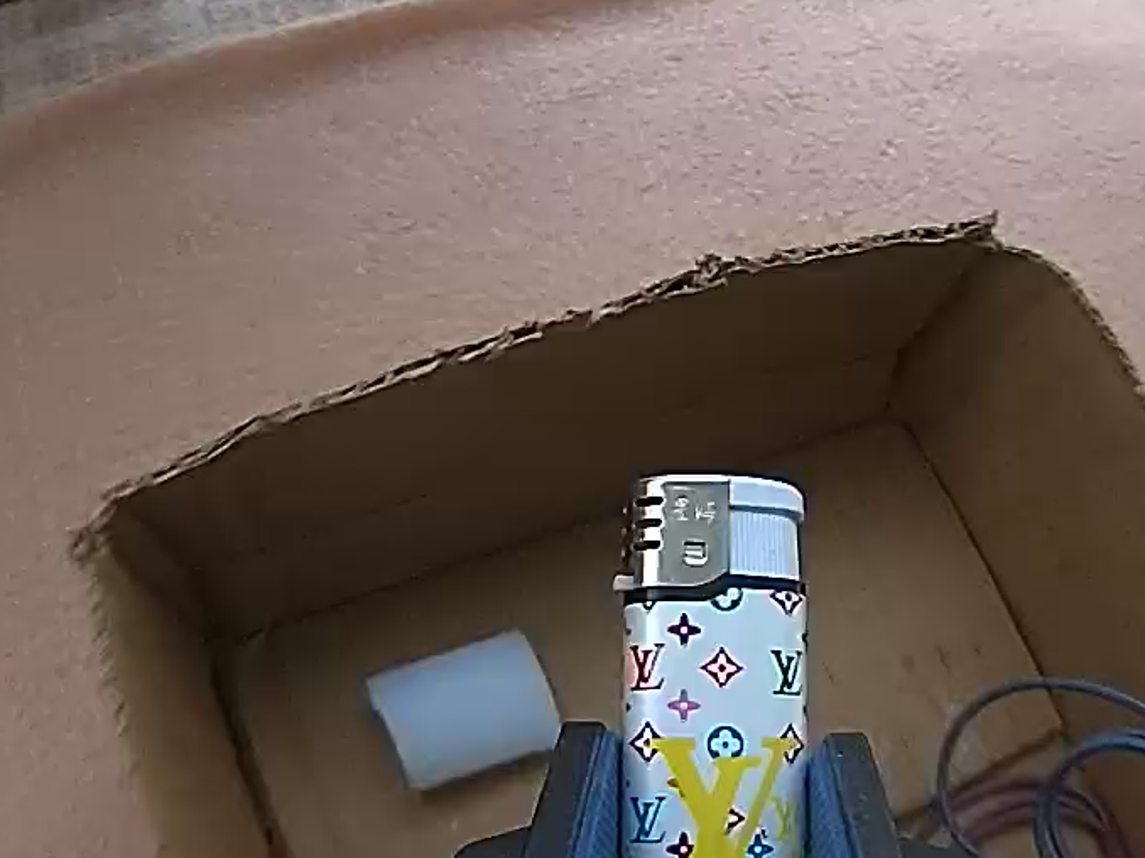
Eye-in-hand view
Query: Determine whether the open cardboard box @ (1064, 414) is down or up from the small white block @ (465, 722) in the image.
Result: up
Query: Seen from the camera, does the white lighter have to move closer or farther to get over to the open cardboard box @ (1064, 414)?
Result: farther
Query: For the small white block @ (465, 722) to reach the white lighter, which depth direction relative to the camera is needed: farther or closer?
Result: closer
